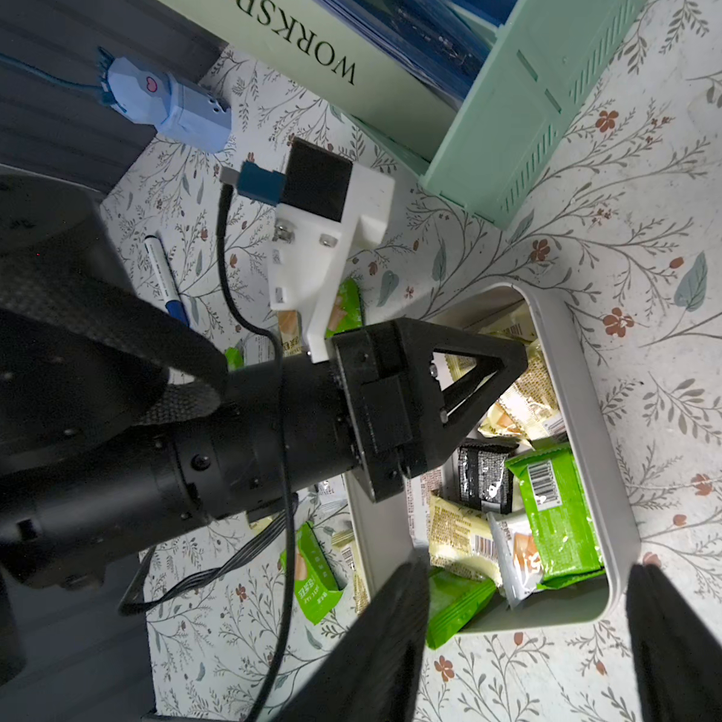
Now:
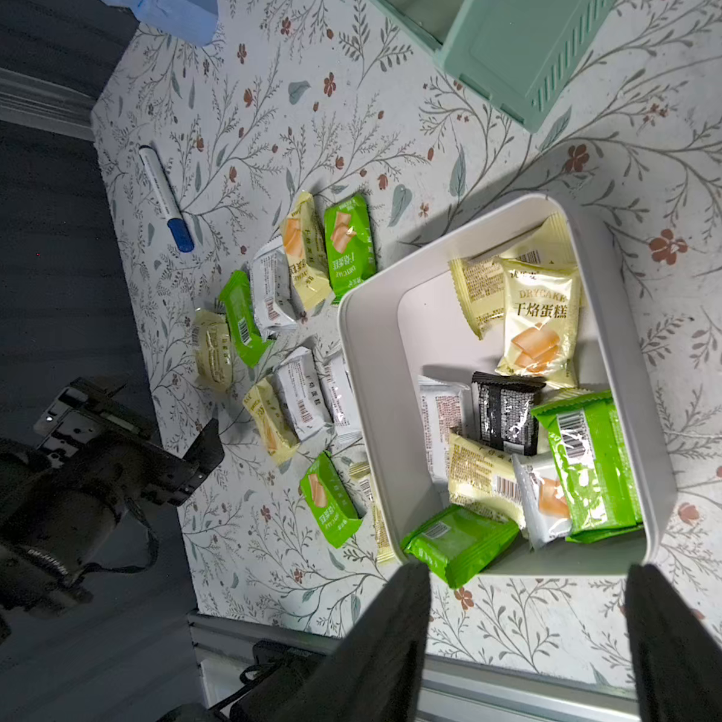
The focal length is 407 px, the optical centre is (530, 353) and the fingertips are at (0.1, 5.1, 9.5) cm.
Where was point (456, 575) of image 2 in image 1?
[436, 635]
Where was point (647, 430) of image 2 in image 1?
[609, 484]
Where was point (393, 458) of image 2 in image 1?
[377, 523]
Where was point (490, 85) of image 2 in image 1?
[465, 197]
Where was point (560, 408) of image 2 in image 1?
[530, 458]
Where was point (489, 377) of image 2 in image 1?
[468, 440]
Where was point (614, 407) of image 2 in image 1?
[575, 459]
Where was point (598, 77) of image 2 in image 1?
[554, 187]
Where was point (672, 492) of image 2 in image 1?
[636, 542]
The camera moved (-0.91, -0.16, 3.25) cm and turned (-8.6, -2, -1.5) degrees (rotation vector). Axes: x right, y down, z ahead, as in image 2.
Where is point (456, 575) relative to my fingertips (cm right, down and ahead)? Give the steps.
In image 1: (436, 635)
Lens distortion: small, but non-square pixels can throw off triangulation
Depth by eye ≈ 23.5 cm
Right of the camera ≈ -4.3 cm
Down from the camera ≈ 12.0 cm
Offset = (right, down, depth) - fingertips = (-4.3, 12.0, 23.5) - (0.1, 5.1, 9.5) = (-4.4, 6.9, 14.0) cm
If I closed now, would that point be between the fingertips? no
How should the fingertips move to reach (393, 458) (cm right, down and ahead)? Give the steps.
In image 1: (377, 523)
Lens distortion: small
With the camera's turn undone = (377, 523) rotated by (8.6, 2, 1.5) degrees = (397, 450)
Disparity in y = 450 - 458 = -8 px, too small to triangulate
Depth by eye ≈ 30.2 cm
Right of the camera ≈ -10.1 cm
Down from the camera ≈ 7.3 cm
Offset = (right, down, depth) - fingertips = (-10.1, 7.3, 30.2) - (0.1, 5.1, 9.5) = (-10.2, 2.2, 20.7) cm
If I closed now, would that point be between the fingertips? no
